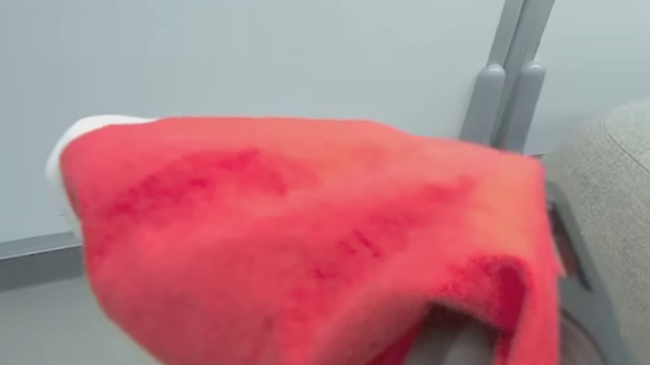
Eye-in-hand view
Between point (605,49) and point (435,340), the one closer to the camera is point (435,340).
The estimated depth of point (425,91) from the camera is 27.7 inches.
Between point (224,94) and point (614,133), the one that lies farther from the camera is point (224,94).
Point (631,275) lies at roughly 15.6 inches from the camera.
